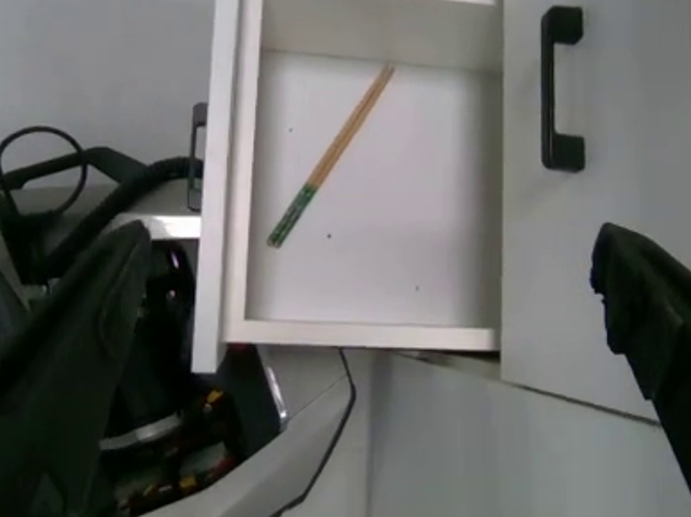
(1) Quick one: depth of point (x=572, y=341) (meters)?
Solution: Around 0.361 meters.
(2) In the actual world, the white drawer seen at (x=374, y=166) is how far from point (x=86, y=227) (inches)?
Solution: I'd say 13.4 inches.
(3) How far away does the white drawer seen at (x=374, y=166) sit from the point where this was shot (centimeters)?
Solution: Approximately 59.8 centimeters.
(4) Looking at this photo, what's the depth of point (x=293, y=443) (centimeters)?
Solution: Estimated at 70.4 centimeters.
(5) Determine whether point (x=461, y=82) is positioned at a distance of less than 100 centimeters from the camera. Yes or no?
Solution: Yes.
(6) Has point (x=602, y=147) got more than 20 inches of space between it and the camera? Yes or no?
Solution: No.
